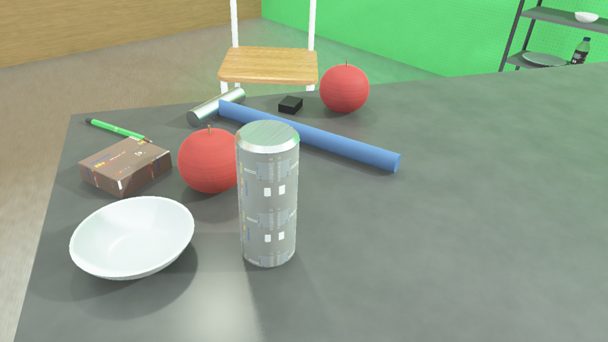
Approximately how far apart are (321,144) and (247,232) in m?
0.225

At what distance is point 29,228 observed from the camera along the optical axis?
162.3 centimetres

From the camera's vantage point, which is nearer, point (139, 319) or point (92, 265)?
point (139, 319)

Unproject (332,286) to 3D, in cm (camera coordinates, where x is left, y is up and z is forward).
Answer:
(-2.6, -10.6, 38.2)

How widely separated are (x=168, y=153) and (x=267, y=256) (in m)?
0.213

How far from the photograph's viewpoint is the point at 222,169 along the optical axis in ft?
1.479

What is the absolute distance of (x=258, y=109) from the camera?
67.9cm

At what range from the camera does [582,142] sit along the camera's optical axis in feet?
2.068

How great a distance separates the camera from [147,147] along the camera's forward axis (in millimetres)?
520

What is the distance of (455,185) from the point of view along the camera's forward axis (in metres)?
0.524

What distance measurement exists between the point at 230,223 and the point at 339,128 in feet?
0.855

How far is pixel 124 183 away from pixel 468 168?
43.0cm

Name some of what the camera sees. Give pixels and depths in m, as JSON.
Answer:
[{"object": "hammer", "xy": [305, 132], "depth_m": 0.577}, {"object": "block", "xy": [290, 104], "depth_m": 0.664}, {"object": "pencil", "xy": [115, 129], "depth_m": 0.592}, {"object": "can", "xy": [267, 191], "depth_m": 0.343}]

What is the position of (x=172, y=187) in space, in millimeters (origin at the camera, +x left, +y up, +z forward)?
(156, -20, 496)

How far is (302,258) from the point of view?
0.409 m

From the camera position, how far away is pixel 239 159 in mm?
339

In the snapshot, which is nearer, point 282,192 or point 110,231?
point 282,192

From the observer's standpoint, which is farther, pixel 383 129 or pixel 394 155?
pixel 383 129
